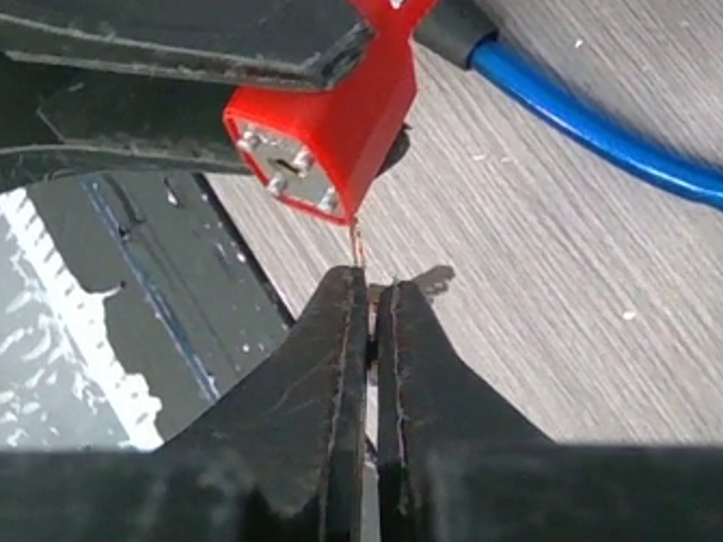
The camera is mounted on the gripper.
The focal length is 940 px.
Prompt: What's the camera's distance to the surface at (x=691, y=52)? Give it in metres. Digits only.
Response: 0.291

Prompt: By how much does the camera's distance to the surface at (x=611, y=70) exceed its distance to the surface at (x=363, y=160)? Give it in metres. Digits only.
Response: 0.151

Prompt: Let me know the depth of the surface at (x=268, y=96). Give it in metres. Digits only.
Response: 0.147

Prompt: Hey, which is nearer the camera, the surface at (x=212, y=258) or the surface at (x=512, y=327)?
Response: surface at (x=512, y=327)

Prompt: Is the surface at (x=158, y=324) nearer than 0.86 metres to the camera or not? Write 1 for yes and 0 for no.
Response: 1

